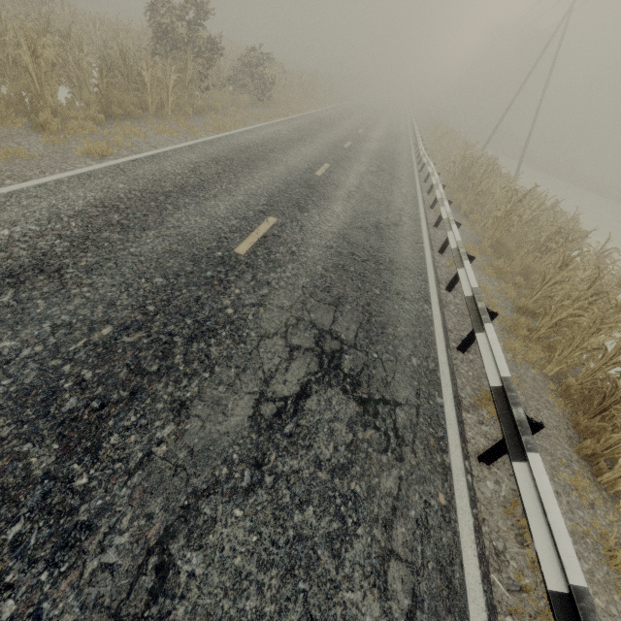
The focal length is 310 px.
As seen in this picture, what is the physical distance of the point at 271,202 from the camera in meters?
7.09

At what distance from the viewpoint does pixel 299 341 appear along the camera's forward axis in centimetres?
402

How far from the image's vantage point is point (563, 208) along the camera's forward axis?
26688 millimetres

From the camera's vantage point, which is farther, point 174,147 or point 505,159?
point 505,159

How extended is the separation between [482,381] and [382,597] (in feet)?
11.6

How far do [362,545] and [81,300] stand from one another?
3754mm

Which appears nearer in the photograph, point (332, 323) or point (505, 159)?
point (332, 323)

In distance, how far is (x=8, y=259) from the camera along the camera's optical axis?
12.1ft

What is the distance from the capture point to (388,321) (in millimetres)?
5012

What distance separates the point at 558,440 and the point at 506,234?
339 inches

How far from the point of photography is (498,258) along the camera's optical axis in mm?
9648

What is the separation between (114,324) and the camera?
11.1ft

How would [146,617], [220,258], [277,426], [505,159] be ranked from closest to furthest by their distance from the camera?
[146,617], [277,426], [220,258], [505,159]

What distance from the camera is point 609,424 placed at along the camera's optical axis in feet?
14.0

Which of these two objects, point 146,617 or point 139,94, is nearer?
point 146,617

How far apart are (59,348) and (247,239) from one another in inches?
130

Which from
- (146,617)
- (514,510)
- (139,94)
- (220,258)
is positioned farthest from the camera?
(139,94)

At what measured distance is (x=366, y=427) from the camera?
11.1 feet

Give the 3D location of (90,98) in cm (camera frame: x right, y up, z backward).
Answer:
(-623, 601, -880)

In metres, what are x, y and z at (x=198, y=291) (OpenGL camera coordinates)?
(-1.49, 0.25, -4.14)

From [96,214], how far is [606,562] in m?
7.77

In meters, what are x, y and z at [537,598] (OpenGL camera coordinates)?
(2.05, -2.60, -2.81)

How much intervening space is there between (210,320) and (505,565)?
12.9ft
